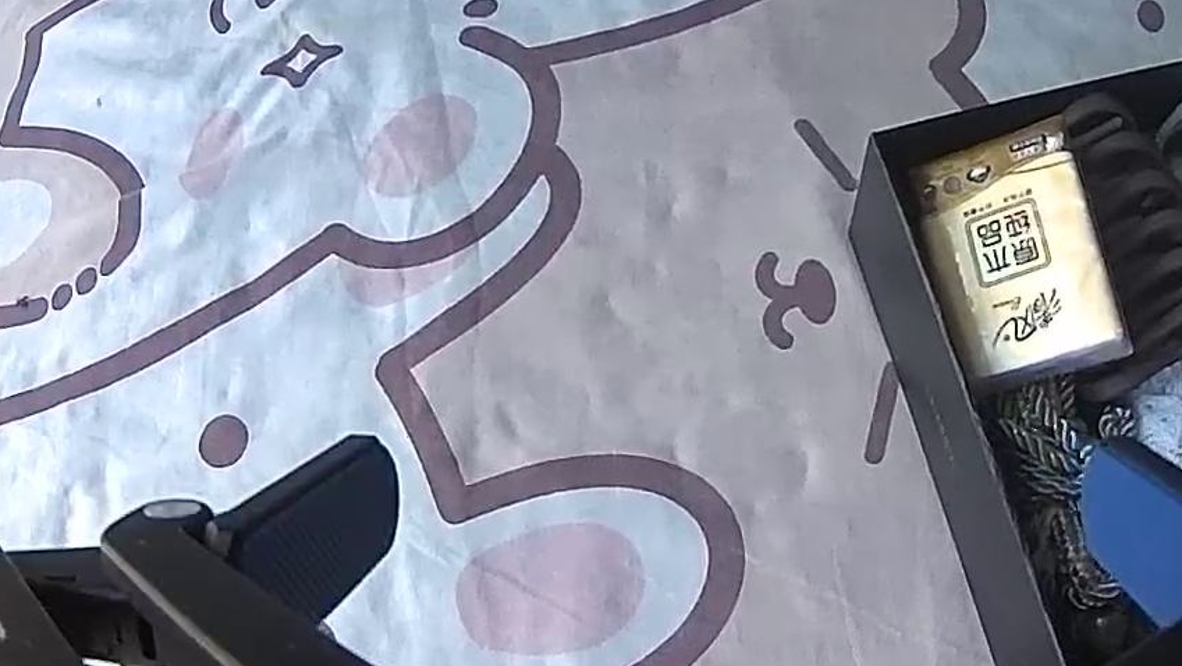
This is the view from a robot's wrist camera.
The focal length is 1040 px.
Before the grasp: does the tan packet fit within a 9.5 cm grip aperture? True or false? true
What's the camera's distance to the bear-print cloth? [cm] Reply in plain English. Along the camera's viewing axis, the bear-print cloth is 41.9 cm out.
Give me the range from the camera to the tan packet. [cm] Reply in plain English. The z-distance from the camera to the tan packet is 30.8 cm.
How far apart, point to point, are the tan packet at pixel column 1008, row 234 and the bear-print cloth at pixel column 429, row 77? [cm] Reply in plain English. A string stretched from the tan packet at pixel column 1008, row 234 to the bear-print cloth at pixel column 429, row 77 would measure 24.6 cm.
